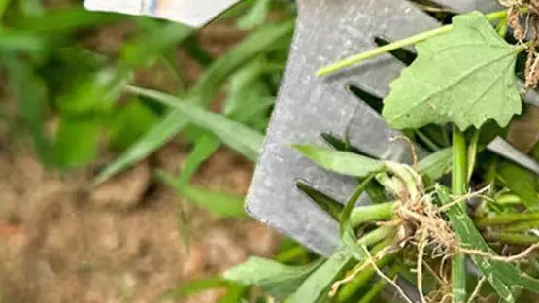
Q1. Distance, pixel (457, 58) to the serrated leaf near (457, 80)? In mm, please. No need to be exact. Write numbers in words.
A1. Five millimetres

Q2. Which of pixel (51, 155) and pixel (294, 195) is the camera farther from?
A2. Pixel (51, 155)

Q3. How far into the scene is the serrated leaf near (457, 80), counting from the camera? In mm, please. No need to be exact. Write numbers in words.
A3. Three hundred forty millimetres

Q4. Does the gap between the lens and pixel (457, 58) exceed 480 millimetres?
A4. No

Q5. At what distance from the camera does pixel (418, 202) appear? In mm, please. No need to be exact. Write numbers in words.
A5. Three hundred thirty-nine millimetres

